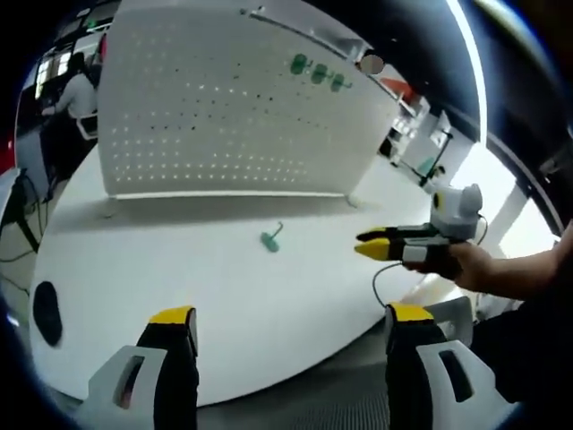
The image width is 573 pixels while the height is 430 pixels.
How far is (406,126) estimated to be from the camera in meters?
3.559

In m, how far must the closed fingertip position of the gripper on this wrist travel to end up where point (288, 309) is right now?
0.176

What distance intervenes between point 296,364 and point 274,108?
429 mm

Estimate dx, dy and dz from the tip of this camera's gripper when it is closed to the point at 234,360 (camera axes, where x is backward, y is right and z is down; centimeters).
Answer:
(-6.4, -6.8, 13.0)

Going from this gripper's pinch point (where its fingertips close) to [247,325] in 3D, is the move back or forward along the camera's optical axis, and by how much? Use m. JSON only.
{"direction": "forward", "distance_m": 0.109}

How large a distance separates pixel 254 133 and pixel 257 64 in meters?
0.139

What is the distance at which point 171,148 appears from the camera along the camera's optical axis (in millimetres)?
282

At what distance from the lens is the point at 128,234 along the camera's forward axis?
0.247 m

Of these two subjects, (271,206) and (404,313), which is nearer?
(404,313)

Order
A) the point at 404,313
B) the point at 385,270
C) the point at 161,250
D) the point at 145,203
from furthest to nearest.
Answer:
the point at 385,270
the point at 145,203
the point at 161,250
the point at 404,313

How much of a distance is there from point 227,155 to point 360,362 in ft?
1.477

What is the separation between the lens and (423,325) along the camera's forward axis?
0.226 feet

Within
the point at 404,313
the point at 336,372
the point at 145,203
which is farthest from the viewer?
the point at 145,203

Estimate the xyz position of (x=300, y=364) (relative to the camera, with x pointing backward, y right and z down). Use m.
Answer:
(-0.211, 0.016, 0.203)

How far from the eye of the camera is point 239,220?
381 mm

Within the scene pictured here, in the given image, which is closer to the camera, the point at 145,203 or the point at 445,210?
the point at 445,210

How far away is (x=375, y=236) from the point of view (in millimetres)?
274

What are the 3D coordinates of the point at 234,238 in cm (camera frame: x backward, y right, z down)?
(-34.1, -10.2, 3.6)

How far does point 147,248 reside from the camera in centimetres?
25.0

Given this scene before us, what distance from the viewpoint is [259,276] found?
303 millimetres

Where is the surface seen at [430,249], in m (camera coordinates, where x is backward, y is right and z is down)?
(-0.191, 0.178, 0.038)

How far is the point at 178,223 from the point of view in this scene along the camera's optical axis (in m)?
0.314

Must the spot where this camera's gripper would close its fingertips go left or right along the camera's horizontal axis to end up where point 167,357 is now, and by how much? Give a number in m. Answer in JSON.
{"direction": "left", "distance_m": 0.046}

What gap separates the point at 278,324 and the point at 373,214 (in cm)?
53.1

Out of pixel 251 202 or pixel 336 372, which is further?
pixel 251 202

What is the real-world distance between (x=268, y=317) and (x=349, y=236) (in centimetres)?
31.3

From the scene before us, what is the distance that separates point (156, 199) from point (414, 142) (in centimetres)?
550.9
